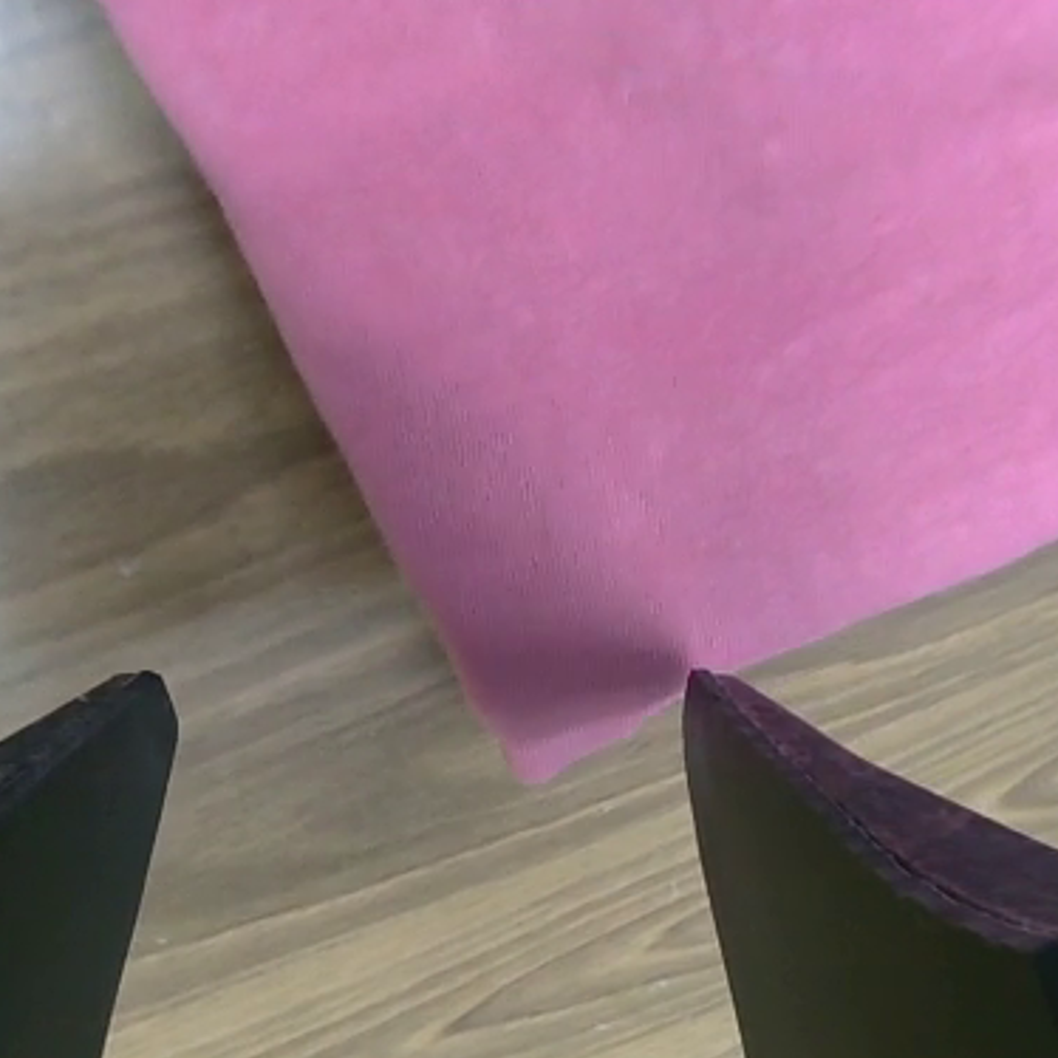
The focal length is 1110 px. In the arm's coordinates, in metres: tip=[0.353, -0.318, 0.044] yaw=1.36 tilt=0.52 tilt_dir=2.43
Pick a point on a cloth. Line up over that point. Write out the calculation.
Cloth: at (753, 253)
Going straight down, the gripper lands at: (388, 612)
Error right in the picture ≈ 0.054 m
Error up in the picture ≈ 0.053 m
Picture right, in the arm's axes = (cos(yaw), sin(yaw)) = (cos(1.36), sin(1.36)) = (0.209, 0.978)
Picture up, in the arm's axes = (-sin(yaw), cos(yaw)) = (-0.978, 0.209)
Move = error right · picture right + error up · picture up = 0.054 · (0.209, 0.978) + 0.053 · (-0.978, 0.209) = (-0.041, 0.064) m
Goal = tip + move = (0.353, -0.318) + (-0.041, 0.064) = (0.312, -0.254) m
Length of the move = √((-0.041)² + 0.064²) = 0.076 m
Lined up before the move (within 0.02 m)? 0.076 ≥ 0.02, so no
